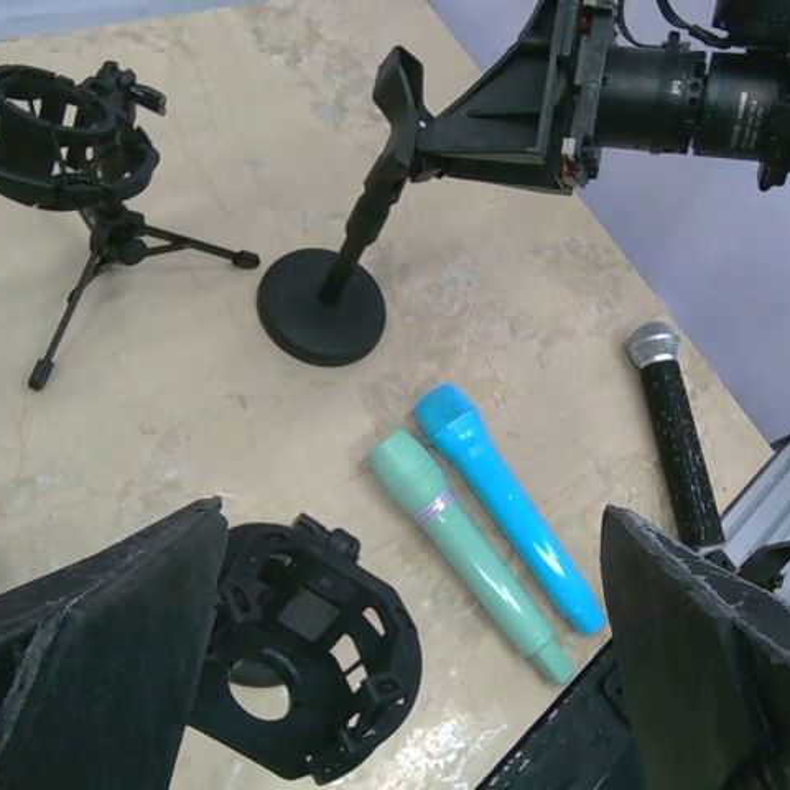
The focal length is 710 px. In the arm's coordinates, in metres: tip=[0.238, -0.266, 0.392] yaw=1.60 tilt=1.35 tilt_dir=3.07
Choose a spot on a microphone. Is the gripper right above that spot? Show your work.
Microphone: pixel (448, 418)
Where the gripper would land: (251, 649)
Gap right in the picture ≈ 0.155 m
Gap up in the picture ≈ 0.209 m
Picture right, in the arm's axes = (cos(yaw), sin(yaw)) = (cos(1.60), sin(1.60)) = (-0.029, 1.000)
Picture up, in the arm's axes = (-sin(yaw), cos(yaw)) = (-1.000, -0.029)
Move = gap right * picture right + gap up * picture up = 0.155 * (-0.029, 1.000) + 0.209 * (-1.000, -0.029) = (-0.213, 0.149) m
Target = tip + move = (0.238, -0.266) + (-0.213, 0.149) = (0.025, -0.117) m
Distance to move = sqrt((-0.213)^2 + 0.149^2) = 0.260 m
Lined up (within 0.02 m)? 0.260 >= 0.02, so no
